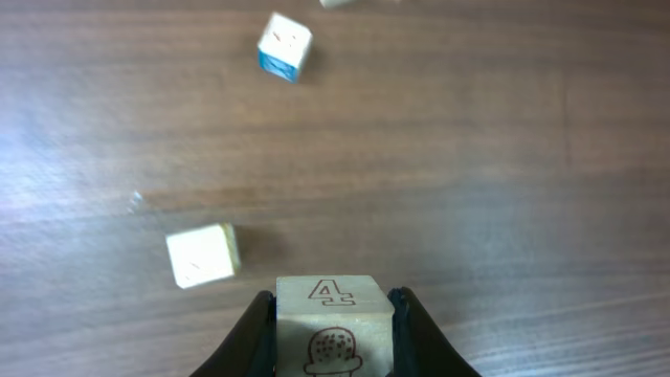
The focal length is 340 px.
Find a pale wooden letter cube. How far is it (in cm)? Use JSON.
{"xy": [333, 308], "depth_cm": 8.4}
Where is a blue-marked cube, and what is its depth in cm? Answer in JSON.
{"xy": [285, 42], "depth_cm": 24.4}
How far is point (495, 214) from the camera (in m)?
0.296
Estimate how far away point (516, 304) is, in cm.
29.3
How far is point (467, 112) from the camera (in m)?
0.299
